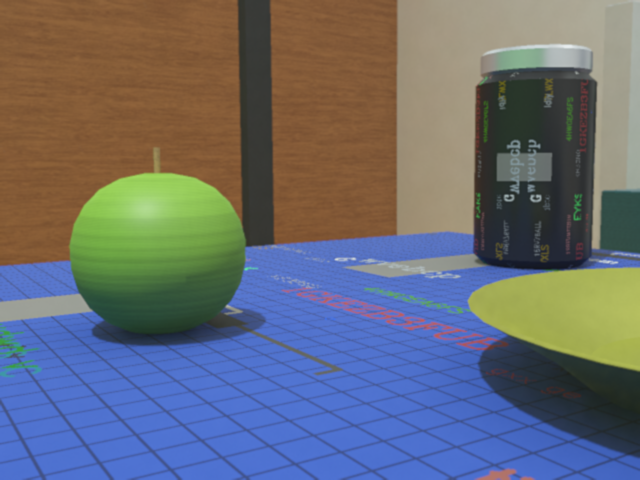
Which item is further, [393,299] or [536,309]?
[393,299]

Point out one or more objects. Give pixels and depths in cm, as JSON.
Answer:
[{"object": "jar", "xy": [535, 157], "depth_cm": 43.1}]

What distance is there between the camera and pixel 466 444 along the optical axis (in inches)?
6.84

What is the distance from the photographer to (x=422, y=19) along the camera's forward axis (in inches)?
174.12

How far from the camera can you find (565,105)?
42.7 centimetres

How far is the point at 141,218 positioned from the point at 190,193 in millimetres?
22

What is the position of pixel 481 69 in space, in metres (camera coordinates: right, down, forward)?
(0.102, -0.108, 0.461)

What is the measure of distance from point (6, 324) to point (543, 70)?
32.1 centimetres

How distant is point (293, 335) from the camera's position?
0.283m

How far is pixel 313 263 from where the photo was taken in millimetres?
480

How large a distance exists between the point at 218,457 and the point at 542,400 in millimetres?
94

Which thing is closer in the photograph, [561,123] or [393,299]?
[393,299]

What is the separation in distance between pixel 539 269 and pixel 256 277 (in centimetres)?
17.2

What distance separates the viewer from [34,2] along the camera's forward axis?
10.473 ft

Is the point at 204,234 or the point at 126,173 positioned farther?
the point at 126,173

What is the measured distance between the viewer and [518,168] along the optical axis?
0.435m

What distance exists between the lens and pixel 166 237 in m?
0.258

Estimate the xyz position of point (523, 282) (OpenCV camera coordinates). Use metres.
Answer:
(0.076, 0.016, 0.272)
